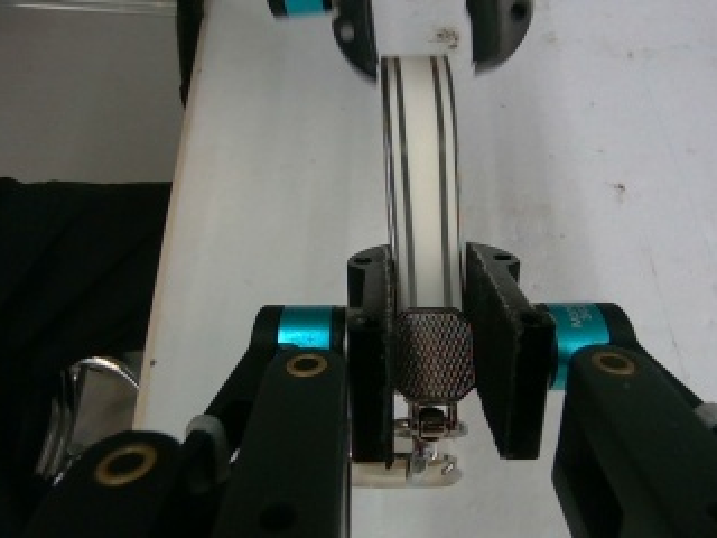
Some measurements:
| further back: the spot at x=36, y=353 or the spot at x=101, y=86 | the spot at x=101, y=86 |
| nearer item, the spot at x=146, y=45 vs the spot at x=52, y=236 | the spot at x=52, y=236 |
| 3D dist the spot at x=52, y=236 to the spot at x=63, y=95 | 97.0 cm |
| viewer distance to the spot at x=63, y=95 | 114.0 cm |
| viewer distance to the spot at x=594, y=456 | 6.2 cm |
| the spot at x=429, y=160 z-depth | 9.7 cm |
